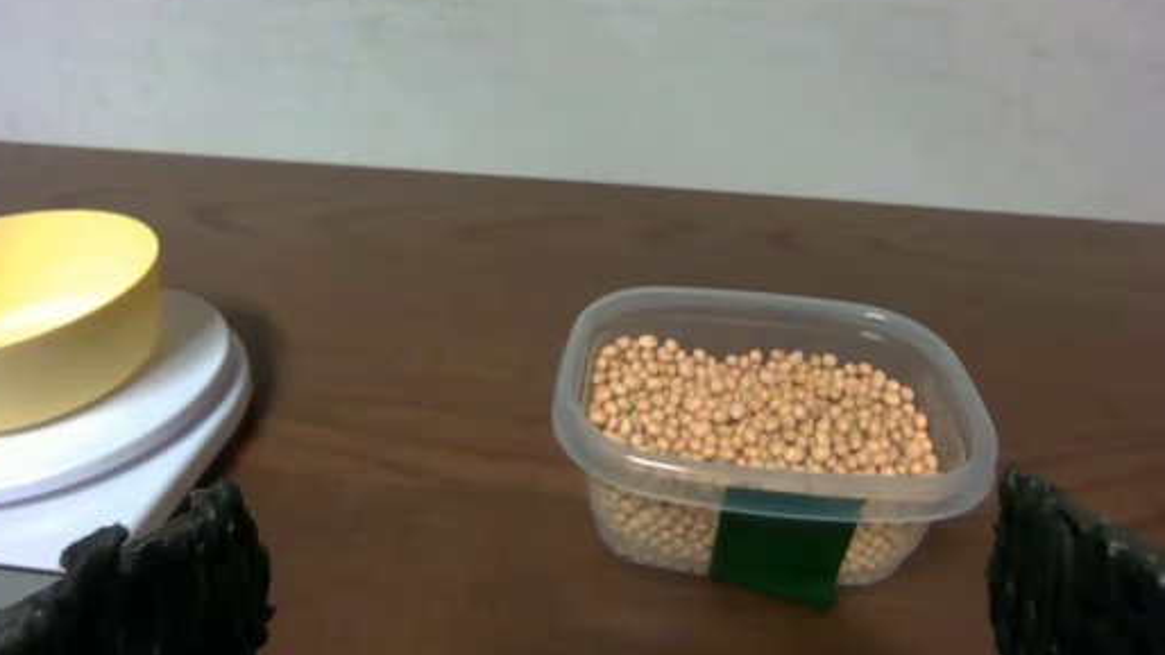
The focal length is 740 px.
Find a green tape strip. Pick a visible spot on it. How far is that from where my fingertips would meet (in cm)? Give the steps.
Where the fingertips would meet: at (612, 567), depth ≈ 9.5 cm
Green tape strip: at (774, 551), depth ≈ 26.7 cm
Ahead = object depth − fingertip depth = 26.7 − 9.5 = 17.2 cm
Right of the fingertips ≈ 5.9 cm
Down from the fingertips ≈ 5.8 cm
Distance = √(ahead² + right² + down²) = √(17.2² + 5.9² + 5.8²) = 19.1 cm
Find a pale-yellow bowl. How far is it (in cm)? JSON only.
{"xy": [28, 304], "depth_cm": 34.2}
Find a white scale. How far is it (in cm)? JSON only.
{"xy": [3, 495], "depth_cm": 27.3}
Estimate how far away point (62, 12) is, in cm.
57.2
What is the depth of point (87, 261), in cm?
34.3
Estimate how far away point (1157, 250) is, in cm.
54.8
